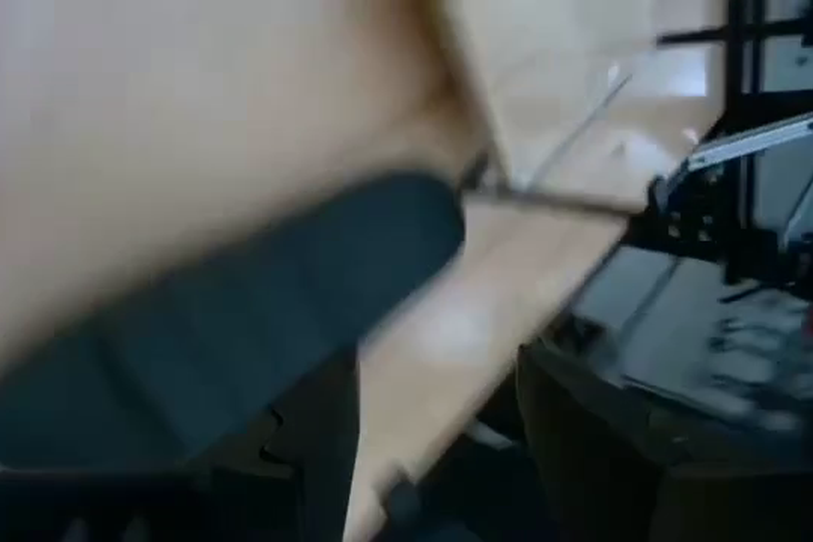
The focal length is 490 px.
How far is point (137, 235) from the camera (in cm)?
20.8
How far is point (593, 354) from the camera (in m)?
0.414
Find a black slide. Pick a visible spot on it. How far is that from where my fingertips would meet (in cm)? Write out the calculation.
Where the fingertips would meet: at (441, 362), depth ≈ 11.0 cm
Black slide: at (225, 339), depth ≈ 23.3 cm
Forward = object depth − fingertip depth = 23.3 − 11.0 = 12.3 cm
Right of the fingertips ≈ -9.2 cm
Down from the fingertips ≈ 1.1 cm
Straight-line distance = √(forward² + right² + down²) = √(12.3² + (-9.2)² + 1.1²) = 15.4 cm
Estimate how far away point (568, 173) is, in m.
0.411
